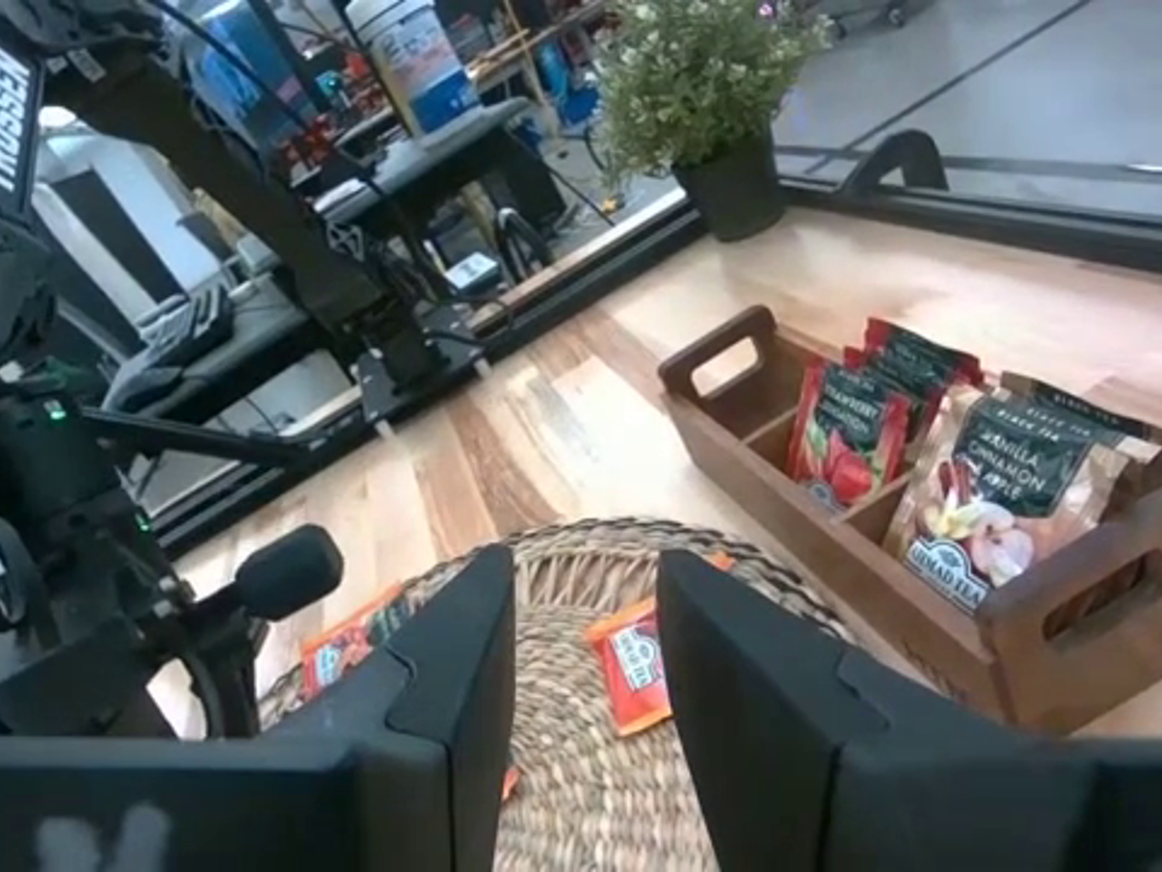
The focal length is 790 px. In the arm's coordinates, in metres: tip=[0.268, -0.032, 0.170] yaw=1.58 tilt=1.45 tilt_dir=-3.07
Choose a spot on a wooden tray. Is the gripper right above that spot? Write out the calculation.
Wooden tray: at (1146, 568)
Where the gripper would land: below the image
Error right in the image ≈ 0.121 m
Error up in the image ≈ 0.089 m
Image right, in the arm's axes = (cos(yaw), sin(yaw)) = (cos(1.58), sin(1.58)) = (-0.009, 1.000)
Image up, in the arm's axes = (-sin(yaw), cos(yaw)) = (-1.000, -0.009)
Move = error right × image right + error up × image up = 0.121 × (-0.009, 1.000) + 0.089 × (-1.000, -0.009) = (-0.090, 0.120) m
New position = tip + move = (0.268, -0.032) + (-0.090, 0.120) = (0.178, 0.088) m
Length of the move = √((-0.090)² + 0.120²) = 0.150 m
Lined up (within 0.02 m)? 0.150 ≥ 0.02, so no
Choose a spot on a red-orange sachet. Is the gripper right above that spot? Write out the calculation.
Red-orange sachet: at (623, 638)
Where the gripper would land: below the image
Error right in the image ≈ -0.043 m
Error up in the image ≈ 0.183 m
Image right, in the arm's axes = (cos(yaw), sin(yaw)) = (cos(1.58), sin(1.58)) = (-0.009, 1.000)
Image up, in the arm's axes = (-sin(yaw), cos(yaw)) = (-1.000, -0.009)
Move = error right × image right + error up × image up = -0.043 × (-0.009, 1.000) + 0.183 × (-1.000, -0.009) = (-0.183, -0.045) m
New position = tip + move = (0.268, -0.032) + (-0.183, -0.045) = (0.085, -0.077) m
Length of the move = √((-0.183)² + (-0.045)²) = 0.188 m
Lined up (within 0.02 m)? 0.188 ≥ 0.02, so no
